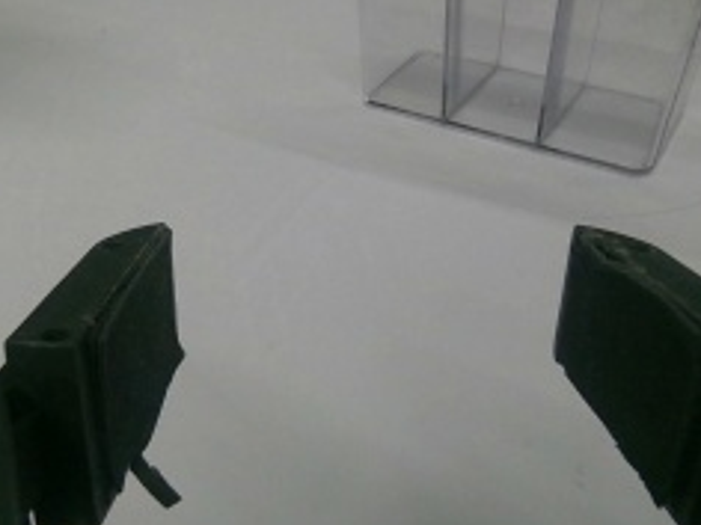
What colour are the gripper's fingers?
Black or very dark green
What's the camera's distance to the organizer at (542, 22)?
Looks like 22.6 cm.
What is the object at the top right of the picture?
A clear plastic divided organizer
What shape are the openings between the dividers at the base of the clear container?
They are roughly rectangular.
